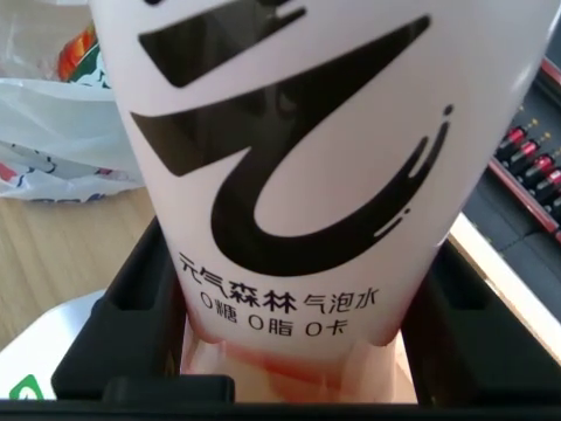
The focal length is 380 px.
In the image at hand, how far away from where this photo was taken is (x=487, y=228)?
1.919m

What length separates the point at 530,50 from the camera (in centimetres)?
5.0

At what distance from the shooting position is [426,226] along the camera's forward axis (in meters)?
0.066

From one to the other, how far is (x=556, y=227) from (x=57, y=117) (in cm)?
191.8

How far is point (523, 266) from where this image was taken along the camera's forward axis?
186.5 cm

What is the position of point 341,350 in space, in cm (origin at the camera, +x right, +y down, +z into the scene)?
(1.3, 3.0, 8.2)

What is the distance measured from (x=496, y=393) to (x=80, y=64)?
304mm

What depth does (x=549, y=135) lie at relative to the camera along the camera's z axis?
69.70 inches

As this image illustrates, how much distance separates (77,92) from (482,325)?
23.8 centimetres

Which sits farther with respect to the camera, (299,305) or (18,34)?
(18,34)

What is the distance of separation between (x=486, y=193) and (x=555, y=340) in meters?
1.749

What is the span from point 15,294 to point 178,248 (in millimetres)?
172

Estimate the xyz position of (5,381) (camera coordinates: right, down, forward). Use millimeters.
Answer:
(-116, 72, 155)

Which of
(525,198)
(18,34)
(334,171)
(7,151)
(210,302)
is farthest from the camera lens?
(525,198)

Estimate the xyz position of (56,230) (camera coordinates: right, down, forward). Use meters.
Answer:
(-0.143, 0.013, 0.236)

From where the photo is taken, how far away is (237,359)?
87 millimetres

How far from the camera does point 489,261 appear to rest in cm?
36.5

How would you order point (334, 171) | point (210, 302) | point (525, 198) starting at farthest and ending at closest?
point (525, 198), point (210, 302), point (334, 171)

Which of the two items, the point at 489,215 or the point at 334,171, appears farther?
the point at 489,215

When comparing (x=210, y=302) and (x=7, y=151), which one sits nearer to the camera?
(x=210, y=302)

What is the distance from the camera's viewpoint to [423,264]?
77mm

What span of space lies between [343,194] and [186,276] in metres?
0.039

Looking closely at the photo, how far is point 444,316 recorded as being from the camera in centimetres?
8.1
